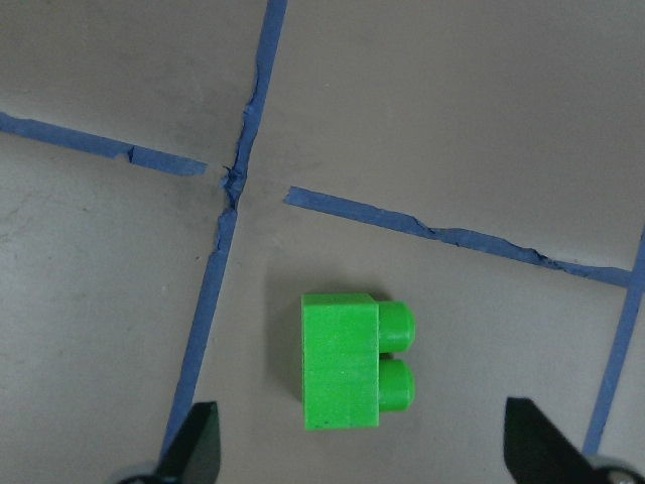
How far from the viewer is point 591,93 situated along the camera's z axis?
0.266 meters

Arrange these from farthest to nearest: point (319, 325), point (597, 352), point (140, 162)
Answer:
1. point (597, 352)
2. point (140, 162)
3. point (319, 325)

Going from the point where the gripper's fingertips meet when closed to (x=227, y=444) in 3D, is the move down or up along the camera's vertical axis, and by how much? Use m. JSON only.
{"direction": "down", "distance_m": 0.057}

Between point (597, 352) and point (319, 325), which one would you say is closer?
point (319, 325)

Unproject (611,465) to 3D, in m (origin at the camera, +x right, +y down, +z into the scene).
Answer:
(0.175, 0.136, 0.283)

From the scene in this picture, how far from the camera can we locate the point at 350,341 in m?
0.232

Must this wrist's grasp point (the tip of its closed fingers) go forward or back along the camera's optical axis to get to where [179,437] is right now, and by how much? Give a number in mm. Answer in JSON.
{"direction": "back", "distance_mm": 37}

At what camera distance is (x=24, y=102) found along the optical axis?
0.805ft

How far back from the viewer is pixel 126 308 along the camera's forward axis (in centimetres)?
25.7

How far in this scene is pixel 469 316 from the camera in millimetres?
270

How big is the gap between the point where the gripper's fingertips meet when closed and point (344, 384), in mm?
74

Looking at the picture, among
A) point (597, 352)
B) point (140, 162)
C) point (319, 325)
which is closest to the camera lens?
point (319, 325)

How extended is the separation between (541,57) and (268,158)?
16.3 centimetres

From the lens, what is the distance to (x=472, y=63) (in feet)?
0.853

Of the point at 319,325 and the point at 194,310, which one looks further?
the point at 194,310

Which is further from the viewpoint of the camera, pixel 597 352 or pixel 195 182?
pixel 597 352

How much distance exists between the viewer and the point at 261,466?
26.8cm

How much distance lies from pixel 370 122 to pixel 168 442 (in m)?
0.211

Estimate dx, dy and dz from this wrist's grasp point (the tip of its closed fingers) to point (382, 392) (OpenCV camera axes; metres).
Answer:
(0.018, 0.020, 0.080)

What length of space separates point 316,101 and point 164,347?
0.522 feet

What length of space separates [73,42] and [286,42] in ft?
0.367

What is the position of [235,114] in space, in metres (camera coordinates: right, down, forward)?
(-0.048, -0.069, 0.253)

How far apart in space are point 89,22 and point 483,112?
0.217 metres

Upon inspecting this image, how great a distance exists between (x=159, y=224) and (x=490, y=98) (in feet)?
0.641

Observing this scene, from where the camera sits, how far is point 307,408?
0.233 m

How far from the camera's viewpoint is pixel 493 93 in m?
0.262

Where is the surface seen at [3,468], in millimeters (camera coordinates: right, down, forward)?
(-179, 126, 258)
